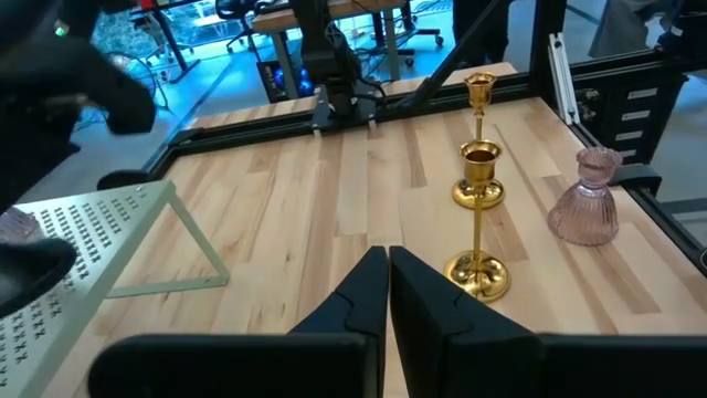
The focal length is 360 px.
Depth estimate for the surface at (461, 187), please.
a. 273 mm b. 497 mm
b

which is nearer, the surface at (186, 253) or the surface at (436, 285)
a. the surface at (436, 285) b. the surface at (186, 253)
a

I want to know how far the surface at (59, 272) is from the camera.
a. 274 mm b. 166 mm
a

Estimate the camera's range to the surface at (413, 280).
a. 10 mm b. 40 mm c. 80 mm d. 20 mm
c

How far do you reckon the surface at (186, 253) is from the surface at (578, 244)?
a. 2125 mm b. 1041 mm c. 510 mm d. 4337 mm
c

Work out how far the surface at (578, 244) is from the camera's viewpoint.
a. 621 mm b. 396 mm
b

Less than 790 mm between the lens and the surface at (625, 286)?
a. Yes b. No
a

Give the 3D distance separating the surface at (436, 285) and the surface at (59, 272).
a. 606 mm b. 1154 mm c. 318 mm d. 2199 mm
c

